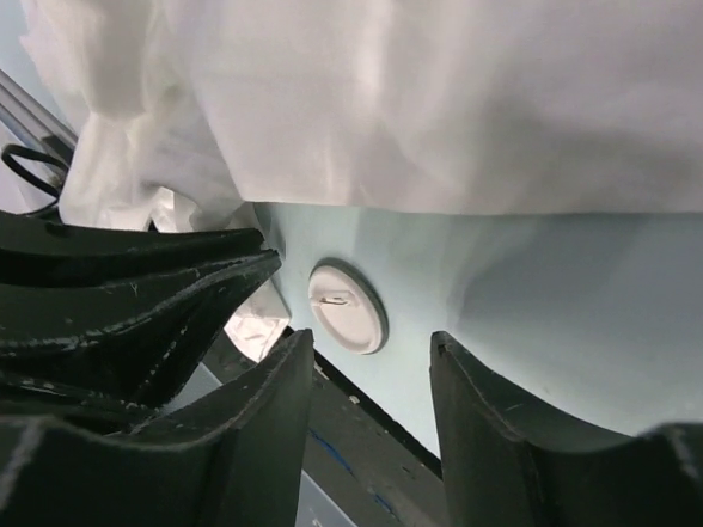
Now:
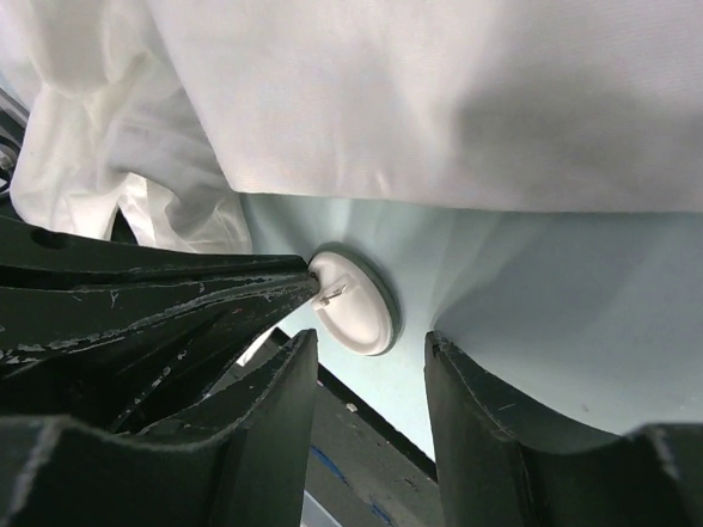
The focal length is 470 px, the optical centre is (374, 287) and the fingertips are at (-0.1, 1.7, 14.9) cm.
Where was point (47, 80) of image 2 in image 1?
[94, 110]
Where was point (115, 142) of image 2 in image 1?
[148, 162]
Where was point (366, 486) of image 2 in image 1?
[369, 476]
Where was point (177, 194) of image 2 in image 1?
[199, 204]
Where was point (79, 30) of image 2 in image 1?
[122, 68]
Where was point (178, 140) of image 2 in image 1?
[202, 159]
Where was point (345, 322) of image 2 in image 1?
[341, 324]
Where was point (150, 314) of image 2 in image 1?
[166, 298]
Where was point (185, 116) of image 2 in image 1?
[208, 139]
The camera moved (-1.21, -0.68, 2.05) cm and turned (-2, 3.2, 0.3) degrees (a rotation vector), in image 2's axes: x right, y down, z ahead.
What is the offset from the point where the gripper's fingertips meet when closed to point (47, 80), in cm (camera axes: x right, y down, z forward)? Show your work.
In image 1: (94, 110)
Lens distortion: small
Without the rotation = (94, 110) rotated by (2, -3.2, -0.3) degrees = (52, 86)
Shift in y = 86 - 80 = 6 px, too small to triangulate
Estimated depth ~ 17.1 cm
Right of the camera ~ -12.1 cm
Down from the camera ~ -7.6 cm
From the fingertips = (right, down, depth) - fingertips = (-12.1, -7.6, 17.1) - (-0.1, 1.7, 14.9) = (-12.0, -9.3, 2.2) cm
Between the fingers? no
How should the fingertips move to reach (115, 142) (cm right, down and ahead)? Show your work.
In image 1: (148, 162)
Lens distortion: small
Without the rotation = (148, 162) rotated by (2, -3.2, -0.3) degrees = (112, 142)
Shift in x = 112 - 115 = -3 px, too small to triangulate
Estimated depth ~ 16.8 cm
Right of the camera = (x - centre x) * depth / focal length = (115 - 374) * 16.8 / 470 = -9.3 cm
Down from the camera = (y - centre y) * depth / focal length = (142 - 287) * 16.8 / 470 = -5.2 cm
From the fingertips = (right, down, depth) - fingertips = (-9.3, -5.2, 16.8) - (-0.1, 1.7, 14.9) = (-9.2, -6.9, 1.9) cm
Between the fingers? no
